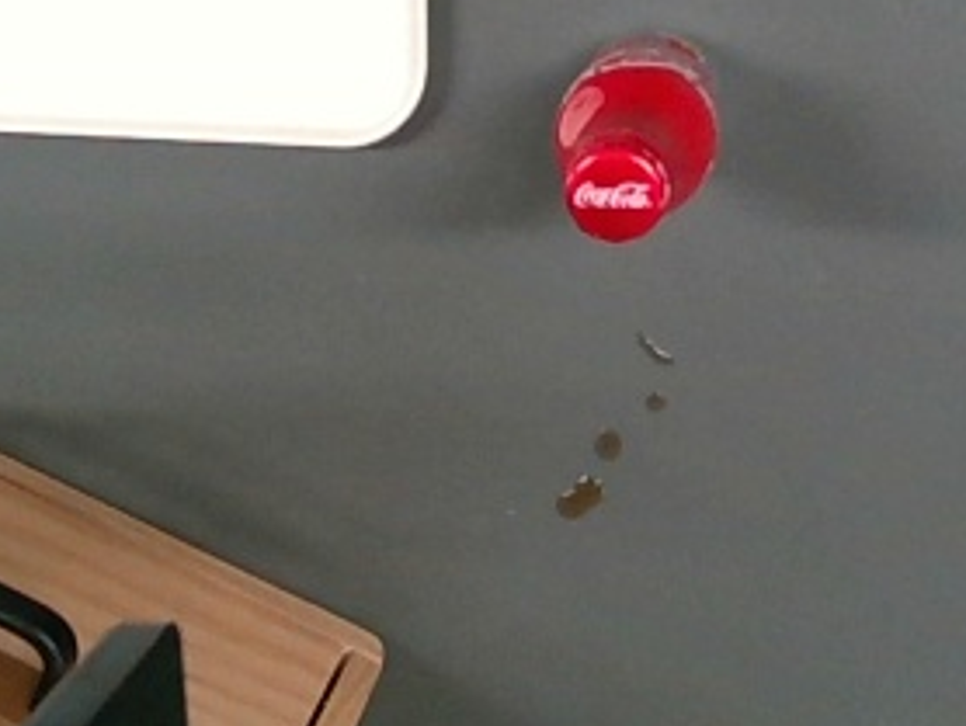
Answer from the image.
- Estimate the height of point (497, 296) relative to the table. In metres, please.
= 0.000
